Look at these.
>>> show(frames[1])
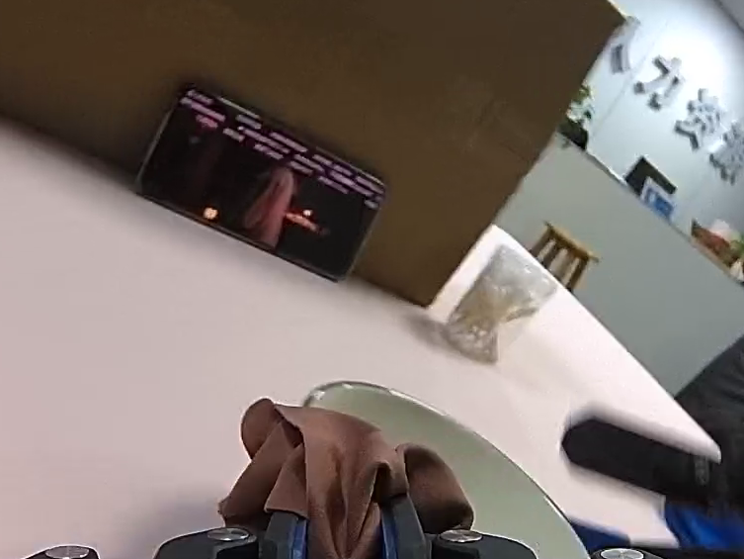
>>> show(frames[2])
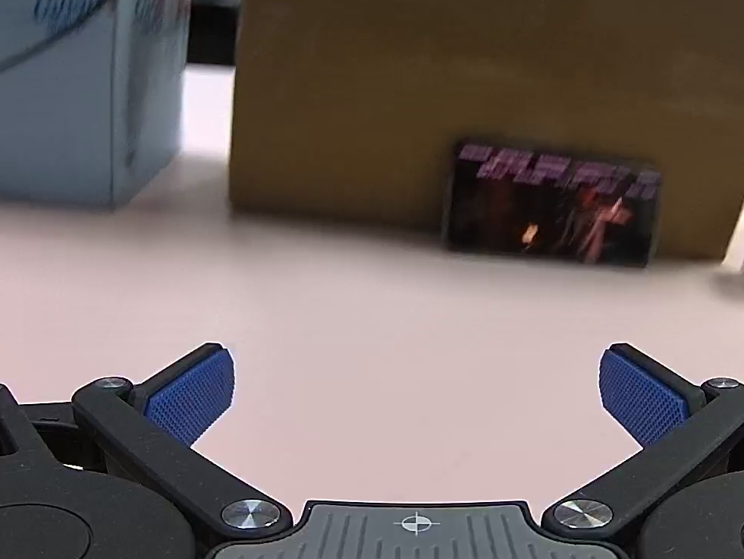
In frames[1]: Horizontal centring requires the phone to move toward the right.
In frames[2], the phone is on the right.
